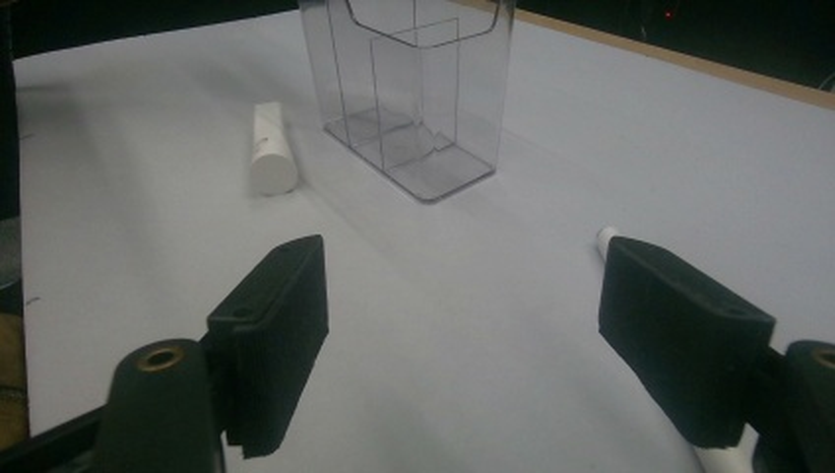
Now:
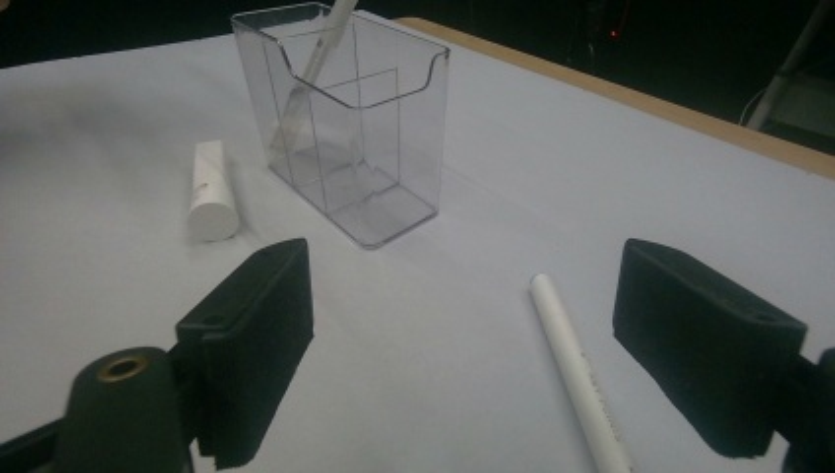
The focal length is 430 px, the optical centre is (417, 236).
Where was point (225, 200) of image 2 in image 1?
[285, 153]
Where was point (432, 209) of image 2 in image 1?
[489, 167]
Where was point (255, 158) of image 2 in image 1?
[310, 121]
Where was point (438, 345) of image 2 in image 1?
[500, 295]
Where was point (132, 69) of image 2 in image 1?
[193, 44]
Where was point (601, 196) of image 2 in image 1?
[669, 157]
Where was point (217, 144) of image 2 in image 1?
[276, 105]
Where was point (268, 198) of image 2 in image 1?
[325, 157]
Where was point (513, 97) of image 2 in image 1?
[569, 64]
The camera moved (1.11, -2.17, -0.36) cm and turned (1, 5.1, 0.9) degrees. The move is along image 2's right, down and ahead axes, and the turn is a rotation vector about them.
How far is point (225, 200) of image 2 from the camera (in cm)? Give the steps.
In image 1: (285, 153)
Lens distortion: small
With the camera's turn undone = (285, 153) rotated by (-1, -5.1, -0.9) degrees = (241, 161)
Parallax in y = 161 - 200 = -39 px
Pixels from centre = 161 - 236 = -75 px
Depth = (focal length * move down - pixels from centre * move ahead) / parallax = (430 * (-2.17) - (-75) * (-0.36)) / (-39) = (-933.1 - 27) / (-39) = -960.1 / (-39) = 24.6 cm
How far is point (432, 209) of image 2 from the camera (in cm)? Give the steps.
In image 1: (489, 167)
Lens distortion: small
With the camera's turn undone = (489, 167) rotated by (-1, -5.1, -0.9) degrees = (449, 175)
Parallax in y = 175 - 209 = -34 px
Pixels from centre = 175 - 236 = -61 px
Depth = (focal length * move down - pixels from centre * move ahead) / parallax = (430 * (-2.17) - (-61) * (-0.36)) / (-34) = (-933.1 - 21.96) / (-34) = -955.06 / (-34) = 28.1 cm
